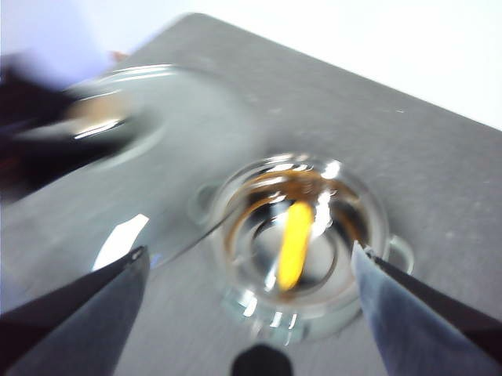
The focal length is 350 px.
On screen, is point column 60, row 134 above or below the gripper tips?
Above.

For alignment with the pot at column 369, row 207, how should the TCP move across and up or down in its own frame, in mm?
Right 148 millimetres, down 123 millimetres.

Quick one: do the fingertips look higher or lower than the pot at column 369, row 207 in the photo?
Lower.

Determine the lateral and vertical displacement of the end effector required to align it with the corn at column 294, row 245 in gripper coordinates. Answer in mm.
Right 52 millimetres, down 184 millimetres.

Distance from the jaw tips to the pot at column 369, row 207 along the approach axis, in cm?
About 32.4 centimetres.

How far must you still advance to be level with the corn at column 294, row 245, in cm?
About 32.8 centimetres.

